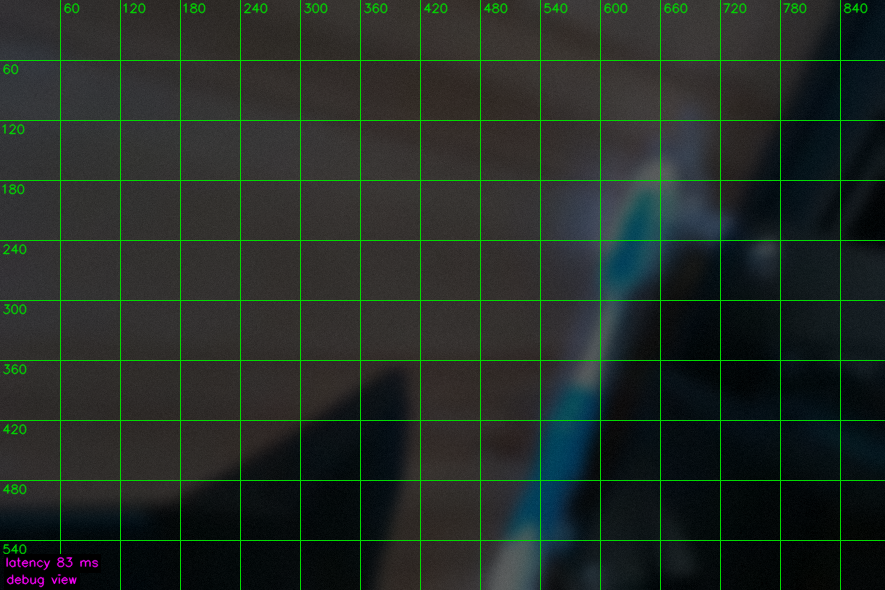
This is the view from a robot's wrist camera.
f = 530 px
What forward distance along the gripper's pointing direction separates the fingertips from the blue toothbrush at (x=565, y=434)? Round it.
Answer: 3 cm
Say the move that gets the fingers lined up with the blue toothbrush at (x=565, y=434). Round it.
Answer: right: 1 cm, down: 3 cm
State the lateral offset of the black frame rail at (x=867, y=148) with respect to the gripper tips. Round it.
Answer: right: 9 cm
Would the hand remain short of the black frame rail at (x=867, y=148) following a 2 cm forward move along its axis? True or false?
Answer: true
